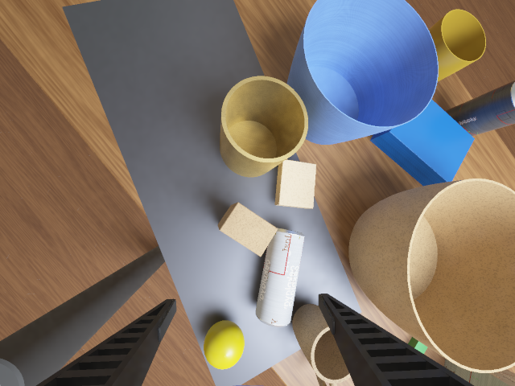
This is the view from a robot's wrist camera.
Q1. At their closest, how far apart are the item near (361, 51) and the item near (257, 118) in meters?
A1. 0.015 m

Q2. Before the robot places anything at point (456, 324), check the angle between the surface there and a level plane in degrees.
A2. 84 degrees

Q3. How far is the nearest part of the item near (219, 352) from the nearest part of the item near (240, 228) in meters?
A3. 0.109 m

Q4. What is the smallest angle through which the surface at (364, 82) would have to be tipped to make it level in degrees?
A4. 80 degrees

